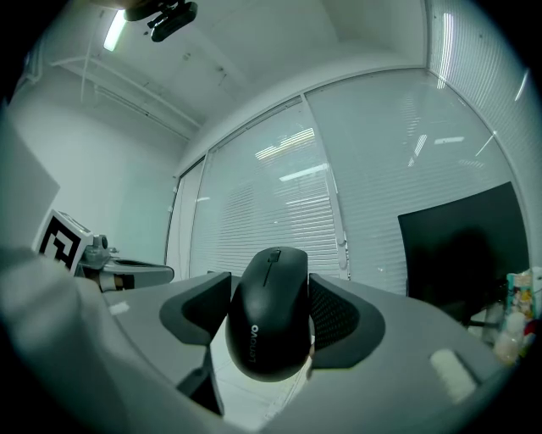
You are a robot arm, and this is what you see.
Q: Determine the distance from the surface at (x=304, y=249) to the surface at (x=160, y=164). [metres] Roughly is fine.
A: Somewhere around 2.5 m.
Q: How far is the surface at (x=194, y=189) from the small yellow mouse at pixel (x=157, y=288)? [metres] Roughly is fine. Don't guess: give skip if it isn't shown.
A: skip
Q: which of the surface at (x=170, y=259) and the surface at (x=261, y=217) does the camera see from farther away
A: The surface at (x=170, y=259) is the more distant one.
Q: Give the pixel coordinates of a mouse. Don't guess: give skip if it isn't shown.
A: (x=268, y=315)
